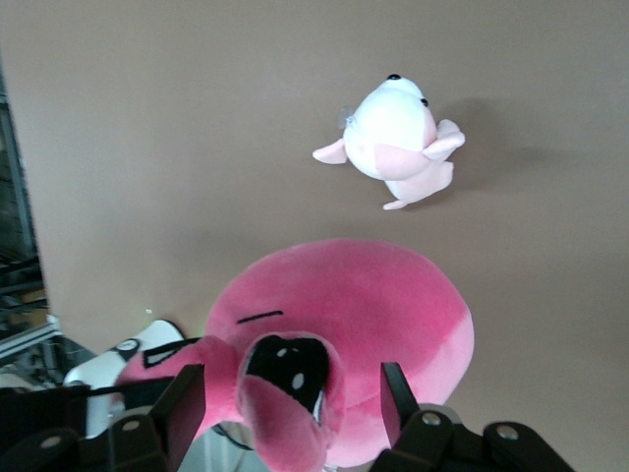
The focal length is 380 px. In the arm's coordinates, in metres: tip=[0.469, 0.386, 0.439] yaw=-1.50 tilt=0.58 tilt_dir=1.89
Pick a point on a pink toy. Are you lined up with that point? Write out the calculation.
Pink toy: at (302, 329)
Spot straight below the gripper: (309, 360)
Offset right in the picture ≈ -0.018 m
Offset up in the picture ≈ 0.001 m
Picture right, in the arm's axes = (cos(yaw), sin(yaw)) = (cos(-1.50), sin(-1.50)) = (0.071, -0.997)
Picture up, in the arm's axes = (-sin(yaw), cos(yaw)) = (0.997, 0.071)
Move = offset right · picture right + offset up · picture up = -0.018 · (0.071, -0.997) + 0.001 · (0.997, 0.071) = (0.000, 0.018) m
Target = tip + move = (0.469, 0.386) + (0.000, 0.018) = (0.469, 0.404) m
Length of the move = √(0.000² + 0.018²) = 0.018 m
Lined up (within 0.02 m)? 0.018 < 0.02, so yes
